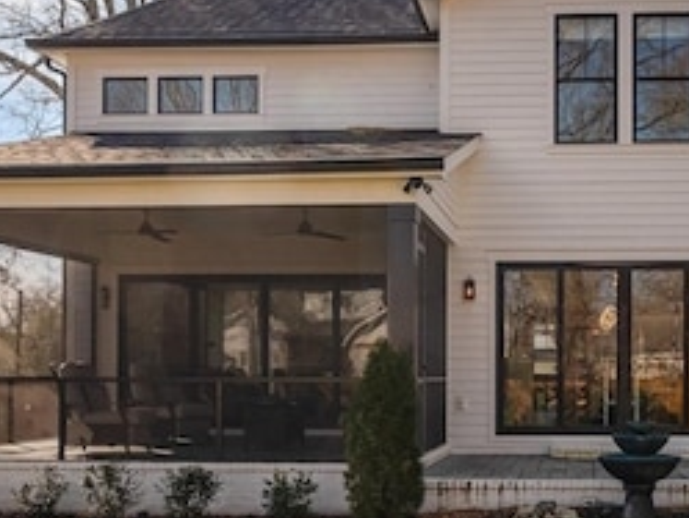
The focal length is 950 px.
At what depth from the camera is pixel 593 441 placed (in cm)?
1061

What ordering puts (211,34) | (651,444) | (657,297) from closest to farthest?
1. (651,444)
2. (657,297)
3. (211,34)

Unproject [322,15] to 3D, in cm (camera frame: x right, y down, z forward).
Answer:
(-25, -334, 1342)

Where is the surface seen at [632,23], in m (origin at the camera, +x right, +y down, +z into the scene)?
(3.35, -2.76, 10.76)

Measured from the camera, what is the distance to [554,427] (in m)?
10.8

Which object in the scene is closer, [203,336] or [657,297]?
[657,297]

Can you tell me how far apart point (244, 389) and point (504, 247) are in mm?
3651

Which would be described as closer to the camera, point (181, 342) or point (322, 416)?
point (322, 416)

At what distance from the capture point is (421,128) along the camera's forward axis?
1245 cm

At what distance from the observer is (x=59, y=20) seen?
22002 millimetres

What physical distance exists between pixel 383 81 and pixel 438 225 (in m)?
3.30

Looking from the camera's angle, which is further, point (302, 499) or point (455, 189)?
point (455, 189)

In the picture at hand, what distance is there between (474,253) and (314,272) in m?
2.84

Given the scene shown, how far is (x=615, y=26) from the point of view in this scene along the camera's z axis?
10817 millimetres

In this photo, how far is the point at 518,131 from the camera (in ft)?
36.3

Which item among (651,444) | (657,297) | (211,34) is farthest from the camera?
(211,34)

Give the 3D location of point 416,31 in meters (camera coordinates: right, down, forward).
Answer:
(0.96, -2.93, 12.39)

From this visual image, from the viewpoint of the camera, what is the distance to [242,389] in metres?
12.2

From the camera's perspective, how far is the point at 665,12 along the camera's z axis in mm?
10668

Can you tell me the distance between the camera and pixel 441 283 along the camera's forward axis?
433 inches

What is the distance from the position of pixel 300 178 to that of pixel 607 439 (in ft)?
15.2

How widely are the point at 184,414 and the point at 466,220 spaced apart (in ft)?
12.6

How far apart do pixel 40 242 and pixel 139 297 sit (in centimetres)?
147
